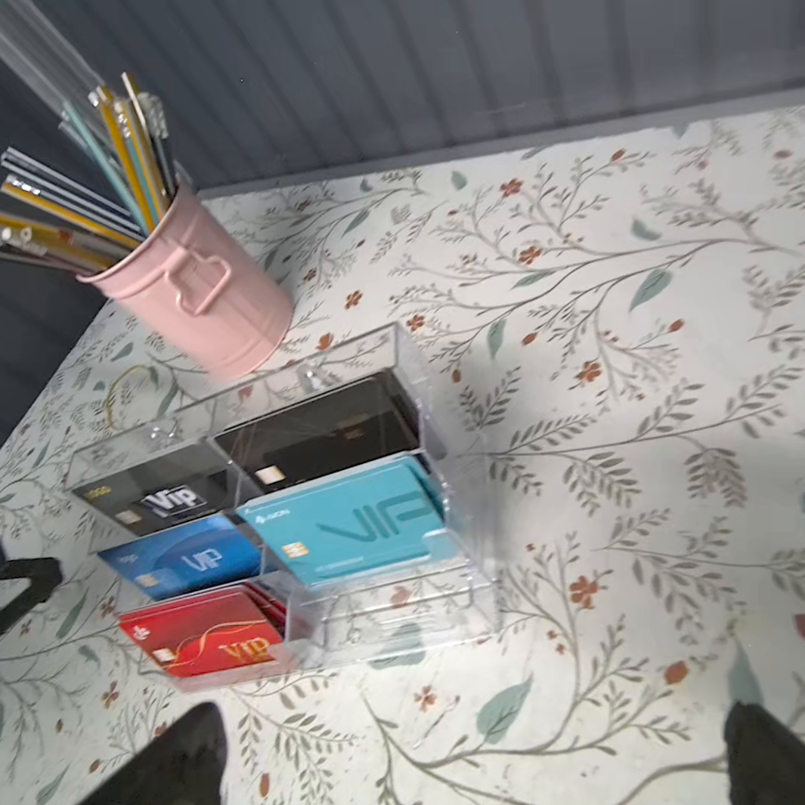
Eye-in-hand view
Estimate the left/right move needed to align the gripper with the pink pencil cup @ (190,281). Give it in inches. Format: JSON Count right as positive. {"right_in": -7.7}
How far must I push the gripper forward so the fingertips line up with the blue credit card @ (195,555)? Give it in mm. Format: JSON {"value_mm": 142}
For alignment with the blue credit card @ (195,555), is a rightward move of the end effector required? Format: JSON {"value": false}
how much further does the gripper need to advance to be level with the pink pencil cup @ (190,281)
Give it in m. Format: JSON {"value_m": 0.301}
